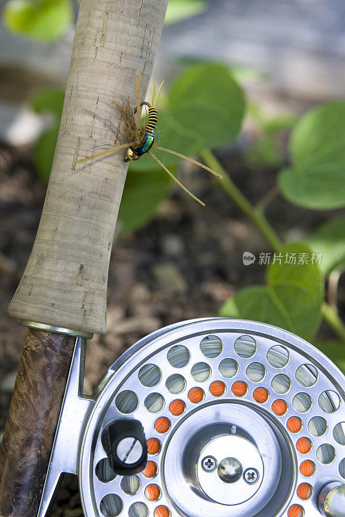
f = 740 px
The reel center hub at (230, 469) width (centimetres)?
2.0 centimetres.
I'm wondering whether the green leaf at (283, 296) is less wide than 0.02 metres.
No.
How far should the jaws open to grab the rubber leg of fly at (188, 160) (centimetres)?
0.1 centimetres.
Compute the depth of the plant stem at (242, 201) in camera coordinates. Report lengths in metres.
0.298 metres.
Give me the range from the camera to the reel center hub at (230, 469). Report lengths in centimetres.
19.5 centimetres.
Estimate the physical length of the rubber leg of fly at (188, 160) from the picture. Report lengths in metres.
0.021 metres.
